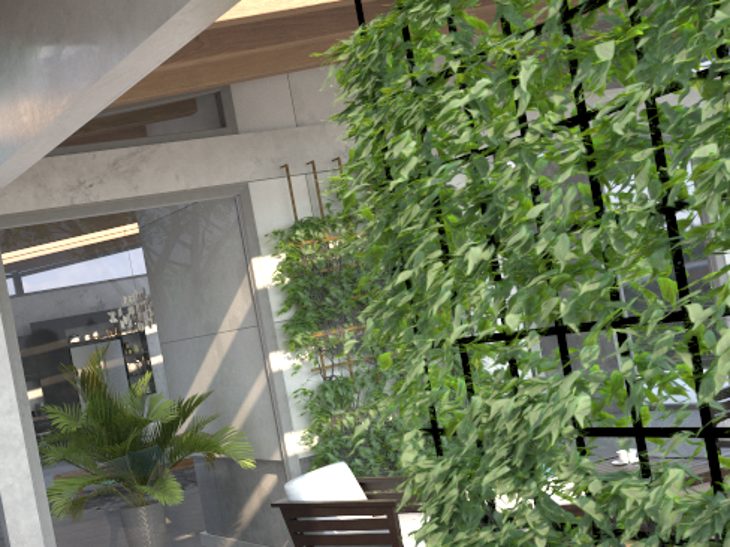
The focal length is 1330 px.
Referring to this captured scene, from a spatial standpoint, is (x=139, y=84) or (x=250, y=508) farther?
(x=250, y=508)

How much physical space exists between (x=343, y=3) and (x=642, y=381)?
4685 millimetres

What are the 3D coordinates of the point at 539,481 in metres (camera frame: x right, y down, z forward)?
(0.37, 0.45, 2.87)

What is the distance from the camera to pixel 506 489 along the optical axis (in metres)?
3.00

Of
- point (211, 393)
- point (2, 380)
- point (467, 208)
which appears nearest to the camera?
point (467, 208)

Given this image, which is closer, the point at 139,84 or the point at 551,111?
the point at 551,111

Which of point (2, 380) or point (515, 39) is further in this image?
point (2, 380)

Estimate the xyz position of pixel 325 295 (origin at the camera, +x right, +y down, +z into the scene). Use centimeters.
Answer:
(-27, 15, 886)

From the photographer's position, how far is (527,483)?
9.95 feet

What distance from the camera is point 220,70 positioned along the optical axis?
27.5 ft

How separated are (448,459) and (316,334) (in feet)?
18.6

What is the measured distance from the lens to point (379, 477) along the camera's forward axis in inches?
322

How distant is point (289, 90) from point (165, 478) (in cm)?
279

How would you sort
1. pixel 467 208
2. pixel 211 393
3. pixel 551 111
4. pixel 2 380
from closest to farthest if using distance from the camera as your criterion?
1. pixel 551 111
2. pixel 467 208
3. pixel 2 380
4. pixel 211 393

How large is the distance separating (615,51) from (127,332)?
635cm

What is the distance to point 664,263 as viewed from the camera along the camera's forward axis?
98.7 inches

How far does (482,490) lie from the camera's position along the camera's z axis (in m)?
3.07

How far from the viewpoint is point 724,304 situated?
224 centimetres

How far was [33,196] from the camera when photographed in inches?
325

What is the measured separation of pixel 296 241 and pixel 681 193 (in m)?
6.41

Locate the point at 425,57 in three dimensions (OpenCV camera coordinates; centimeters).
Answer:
(14, -51, 322)

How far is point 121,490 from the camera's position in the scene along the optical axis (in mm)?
8351

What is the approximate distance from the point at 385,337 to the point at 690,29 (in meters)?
1.30
